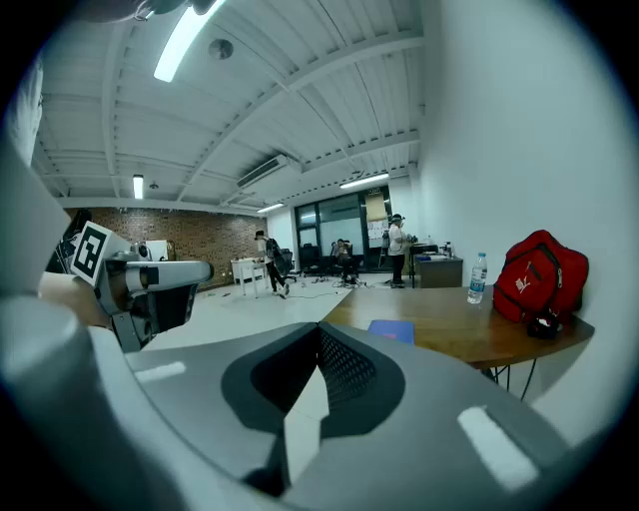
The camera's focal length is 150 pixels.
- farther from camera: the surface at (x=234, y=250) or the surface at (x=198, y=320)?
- the surface at (x=234, y=250)
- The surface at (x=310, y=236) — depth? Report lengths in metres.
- 5.1 metres
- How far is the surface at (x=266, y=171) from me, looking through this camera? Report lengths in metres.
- 2.6 metres
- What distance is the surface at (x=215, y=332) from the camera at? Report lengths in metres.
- 1.7 metres
